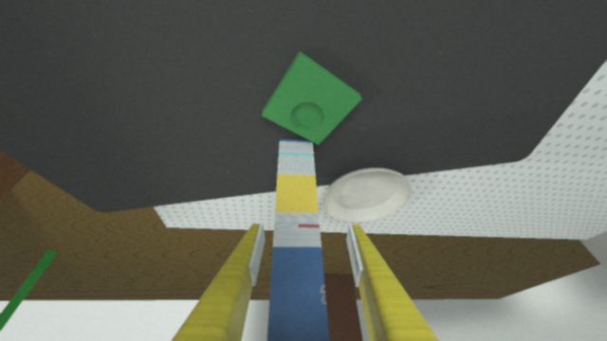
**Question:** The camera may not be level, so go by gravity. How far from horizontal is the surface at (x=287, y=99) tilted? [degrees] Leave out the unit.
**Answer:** 0

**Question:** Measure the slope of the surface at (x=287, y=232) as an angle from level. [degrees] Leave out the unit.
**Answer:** 90

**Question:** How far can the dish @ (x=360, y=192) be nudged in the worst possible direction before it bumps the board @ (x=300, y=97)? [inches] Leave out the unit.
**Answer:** 2

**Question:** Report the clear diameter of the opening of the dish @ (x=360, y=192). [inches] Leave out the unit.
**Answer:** 5

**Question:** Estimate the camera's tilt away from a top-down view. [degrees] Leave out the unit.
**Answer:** 48

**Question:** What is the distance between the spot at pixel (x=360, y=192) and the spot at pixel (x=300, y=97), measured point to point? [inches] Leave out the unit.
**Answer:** 7

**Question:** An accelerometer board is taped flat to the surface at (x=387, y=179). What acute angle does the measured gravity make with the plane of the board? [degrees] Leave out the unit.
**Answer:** 89

